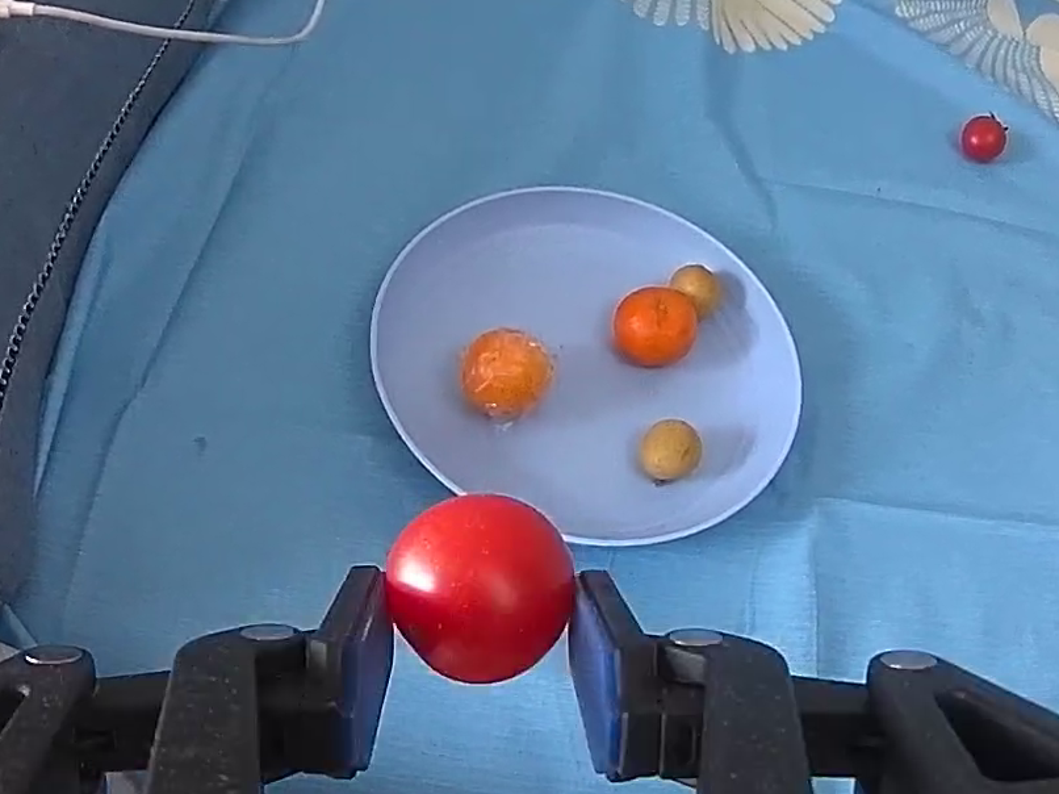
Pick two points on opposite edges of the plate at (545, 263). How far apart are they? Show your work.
Real size ≈ 19.6 cm
Opposite edges: (386, 275), (789, 450)
Size in pixels = √((789 - 386)² + (450 - 275)²) = 439 px
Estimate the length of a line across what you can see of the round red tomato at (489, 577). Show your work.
Real size ≈ 2.7 cm
Opposite edges: (411, 645), (550, 526)
Size in pixels = √((550 - 411)² + (645 - 526)²) = 183 px
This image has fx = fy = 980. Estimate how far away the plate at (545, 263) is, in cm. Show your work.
Depth = focal length × real size / size in pixels = 980 × 19.6 / 439 = 43.8 cm
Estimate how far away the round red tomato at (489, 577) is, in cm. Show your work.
Depth = focal length × real size / size in pixels = 980 × 2.7 / 183 = 14.5 cm
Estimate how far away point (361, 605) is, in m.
0.126
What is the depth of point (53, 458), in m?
0.393
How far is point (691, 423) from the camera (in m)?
0.432
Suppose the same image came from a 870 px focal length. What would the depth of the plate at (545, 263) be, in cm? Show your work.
Depth = focal length × real size / size in pixels = 870 × 19.6 / 439 = 38.8 cm
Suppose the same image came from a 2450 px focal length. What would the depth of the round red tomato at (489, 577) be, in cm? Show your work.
Depth = focal length × real size / size in pixels = 2450 × 2.7 / 183 = 36.1 cm
